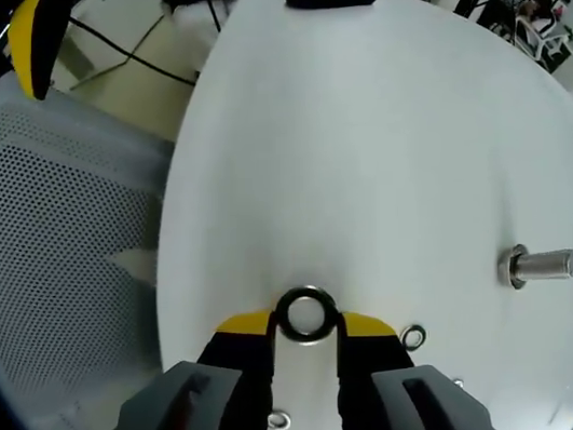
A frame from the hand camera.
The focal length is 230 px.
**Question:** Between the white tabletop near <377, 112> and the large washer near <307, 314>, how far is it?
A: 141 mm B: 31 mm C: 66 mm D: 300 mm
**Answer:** A

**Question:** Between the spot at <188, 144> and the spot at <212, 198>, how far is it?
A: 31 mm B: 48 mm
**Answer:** B

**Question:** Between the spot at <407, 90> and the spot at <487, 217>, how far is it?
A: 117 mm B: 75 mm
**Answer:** A

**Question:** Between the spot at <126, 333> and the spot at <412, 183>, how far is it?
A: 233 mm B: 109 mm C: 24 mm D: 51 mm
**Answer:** A

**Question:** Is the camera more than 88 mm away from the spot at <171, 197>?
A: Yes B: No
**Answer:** A

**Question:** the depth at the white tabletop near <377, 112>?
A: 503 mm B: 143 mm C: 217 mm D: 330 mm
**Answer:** B

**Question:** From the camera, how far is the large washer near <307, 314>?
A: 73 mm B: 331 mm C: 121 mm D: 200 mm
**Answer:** C

